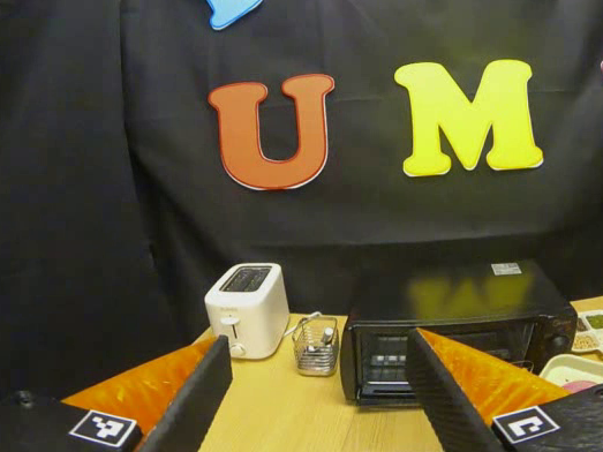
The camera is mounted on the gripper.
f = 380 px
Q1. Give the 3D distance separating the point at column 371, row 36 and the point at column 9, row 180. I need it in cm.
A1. 88.1

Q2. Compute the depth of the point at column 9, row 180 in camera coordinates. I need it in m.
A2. 0.580

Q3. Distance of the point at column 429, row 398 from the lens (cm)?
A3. 11.7

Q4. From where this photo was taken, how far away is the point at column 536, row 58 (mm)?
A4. 665

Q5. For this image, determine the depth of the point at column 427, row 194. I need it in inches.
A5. 30.7

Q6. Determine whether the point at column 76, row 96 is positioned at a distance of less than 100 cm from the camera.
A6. yes

